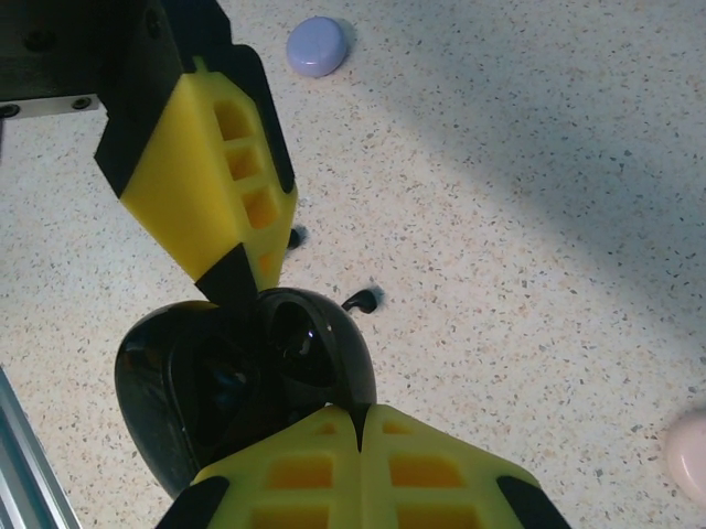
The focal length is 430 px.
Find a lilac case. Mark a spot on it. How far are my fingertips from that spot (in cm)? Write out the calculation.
Where the fingertips would meet: pixel (361, 429), depth ≈ 9.3 cm
Lilac case: pixel (318, 46), depth ≈ 33.2 cm
Forward = object depth - fingertip depth = 33.2 - 9.3 = 23.9 cm
Right of the fingertips ≈ -3.0 cm
Down from the fingertips ≈ -20.7 cm
Straight-line distance = √(forward² + right² + down²) = √(23.9² + (-3.0)² + (-20.7)²) = 31.8 cm
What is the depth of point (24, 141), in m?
0.429
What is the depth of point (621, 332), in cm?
24.8
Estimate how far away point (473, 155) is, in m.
0.298
